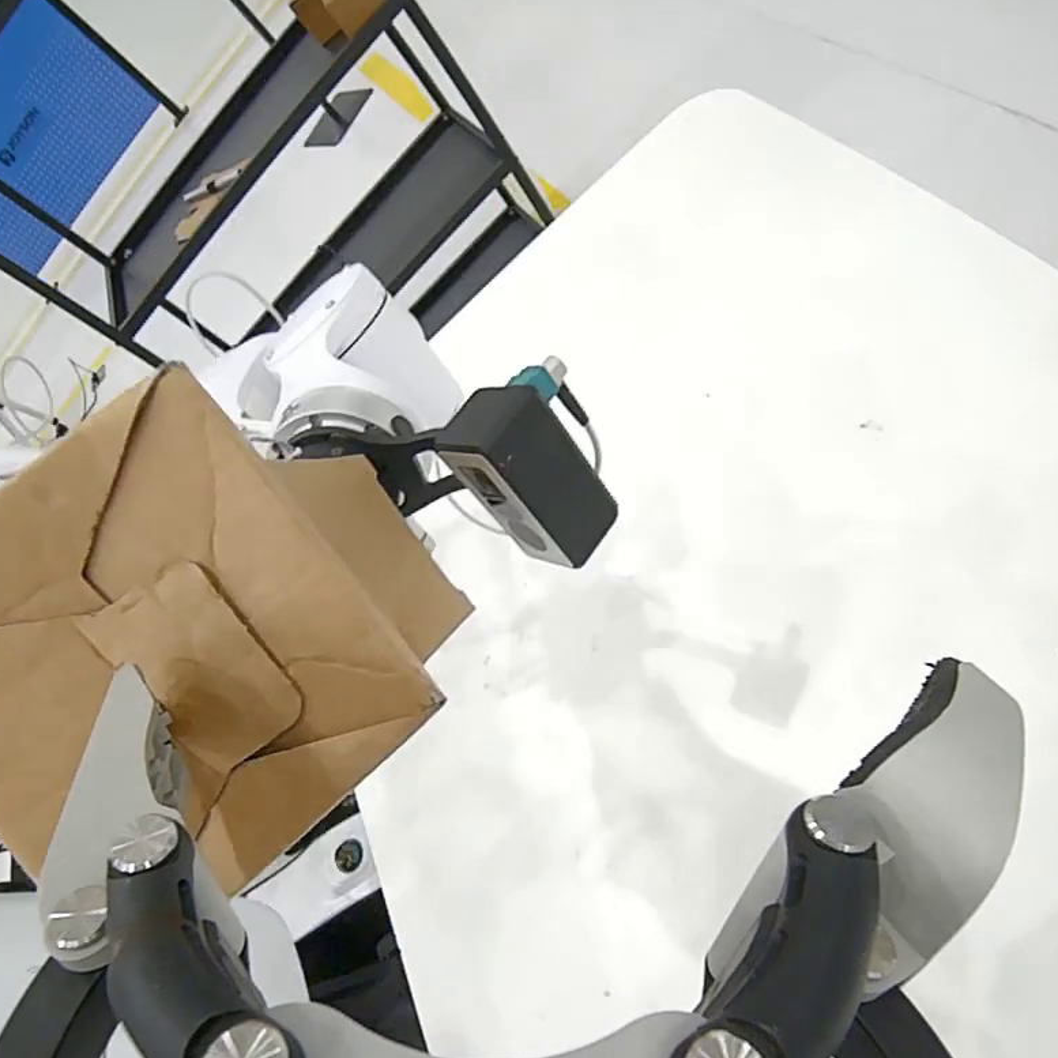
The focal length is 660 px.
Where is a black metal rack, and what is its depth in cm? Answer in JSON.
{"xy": [460, 161], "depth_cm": 146.1}
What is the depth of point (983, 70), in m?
1.139
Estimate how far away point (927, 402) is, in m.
0.385
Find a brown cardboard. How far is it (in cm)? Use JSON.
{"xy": [273, 601], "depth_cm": 14.7}
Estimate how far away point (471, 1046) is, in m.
0.431
